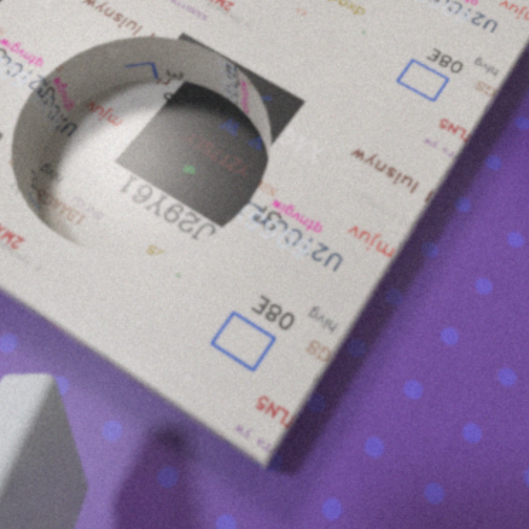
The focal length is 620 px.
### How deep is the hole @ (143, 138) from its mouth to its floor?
0.5 in.

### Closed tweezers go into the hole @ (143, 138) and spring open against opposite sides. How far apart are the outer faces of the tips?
1.8 in.

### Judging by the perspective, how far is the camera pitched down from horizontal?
69 degrees.

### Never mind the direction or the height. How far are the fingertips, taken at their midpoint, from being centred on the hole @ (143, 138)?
2.4 in.

